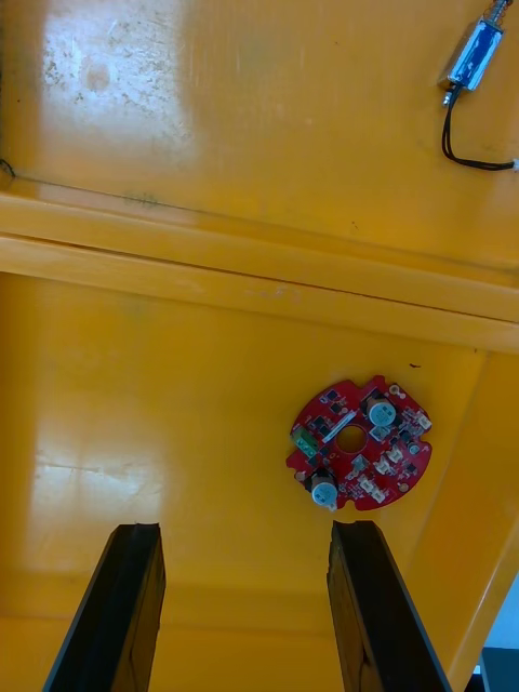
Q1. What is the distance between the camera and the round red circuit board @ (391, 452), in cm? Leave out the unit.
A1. 27.4

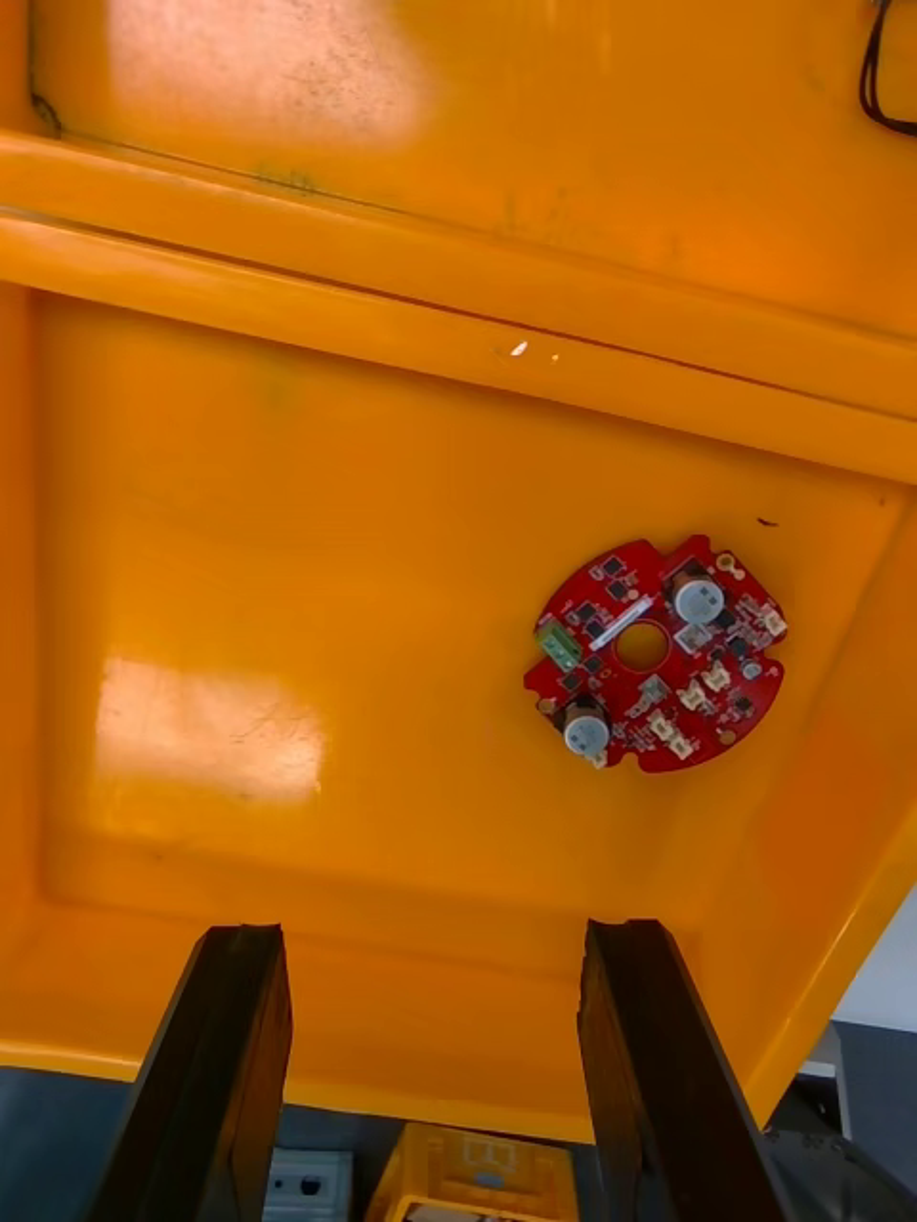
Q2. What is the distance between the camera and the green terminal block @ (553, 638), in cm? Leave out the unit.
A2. 26.4

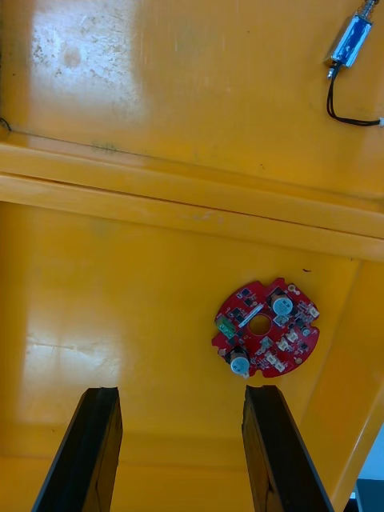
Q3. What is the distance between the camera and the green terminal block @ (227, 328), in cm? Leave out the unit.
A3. 26.2

